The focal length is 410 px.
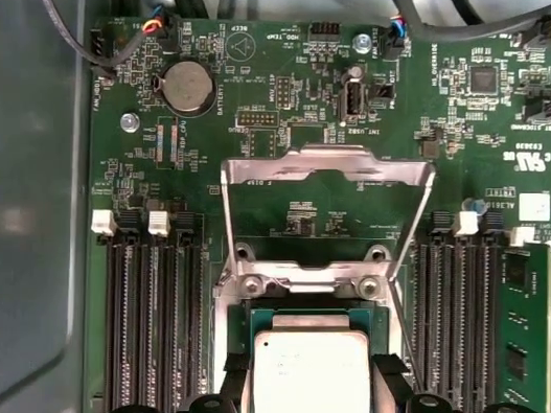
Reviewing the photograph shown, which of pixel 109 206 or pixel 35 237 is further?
pixel 109 206

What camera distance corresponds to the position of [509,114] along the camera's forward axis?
17.1cm

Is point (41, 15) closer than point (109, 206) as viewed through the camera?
Yes

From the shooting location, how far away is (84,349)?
0.167 meters

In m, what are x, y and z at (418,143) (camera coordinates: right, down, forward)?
(0.060, -0.026, 0.170)

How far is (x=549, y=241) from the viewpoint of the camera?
16.9cm

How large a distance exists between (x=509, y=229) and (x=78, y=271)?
0.177 m

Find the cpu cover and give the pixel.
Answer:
(324, 166)

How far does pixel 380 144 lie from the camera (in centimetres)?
17.0

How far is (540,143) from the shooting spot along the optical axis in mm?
170

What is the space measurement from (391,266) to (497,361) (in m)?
0.062

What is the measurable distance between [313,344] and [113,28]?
0.487ft

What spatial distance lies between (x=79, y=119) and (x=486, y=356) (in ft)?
0.625

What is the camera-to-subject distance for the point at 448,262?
0.543 ft

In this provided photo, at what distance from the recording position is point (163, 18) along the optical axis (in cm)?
15.3

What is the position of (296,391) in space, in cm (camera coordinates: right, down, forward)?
(0.8, 6.7, 14.8)

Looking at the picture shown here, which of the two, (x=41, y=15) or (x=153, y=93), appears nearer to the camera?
(x=41, y=15)

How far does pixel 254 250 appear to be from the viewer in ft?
0.554
